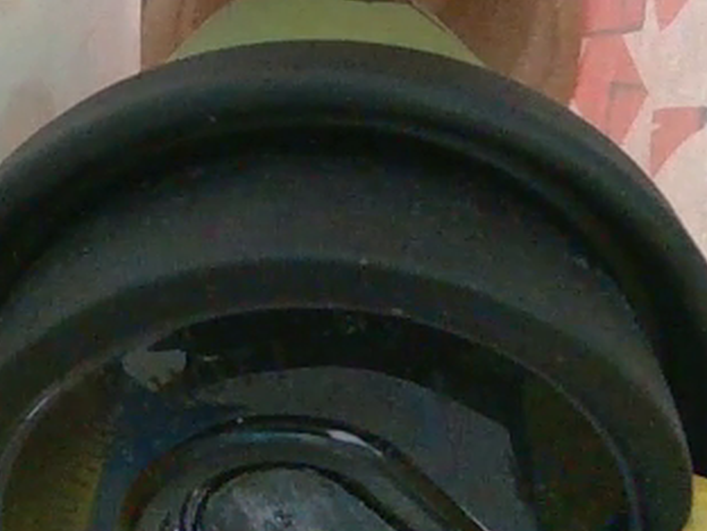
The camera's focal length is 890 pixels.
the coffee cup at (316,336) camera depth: 7.4 cm
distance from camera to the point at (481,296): 6.6 cm
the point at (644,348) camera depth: 7.9 cm
